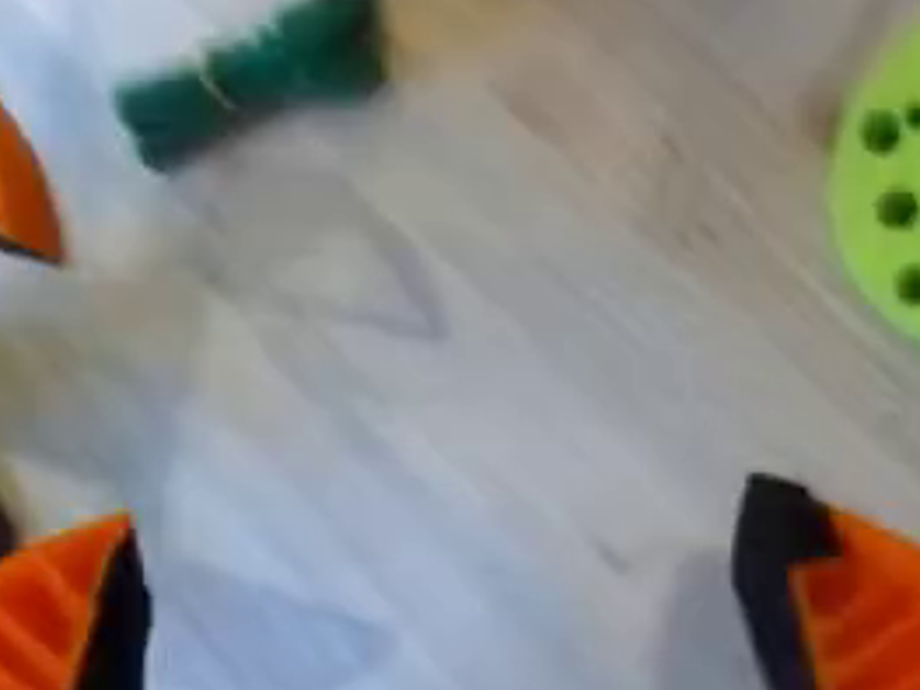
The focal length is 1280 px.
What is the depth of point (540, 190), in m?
0.394
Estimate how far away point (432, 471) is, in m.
0.413
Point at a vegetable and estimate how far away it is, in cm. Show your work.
Pixel: (257, 71)
Endpoints: (135, 141), (382, 24)
Span in the image = sqrt((382 - 135)^2 + (141 - 24)^2) = 273 px
Actual span: about 9.6 cm
Depth = focal length * actual span / span in the image = 1280 * 9.6 / 273 = 45.0 cm
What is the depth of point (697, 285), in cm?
36.9
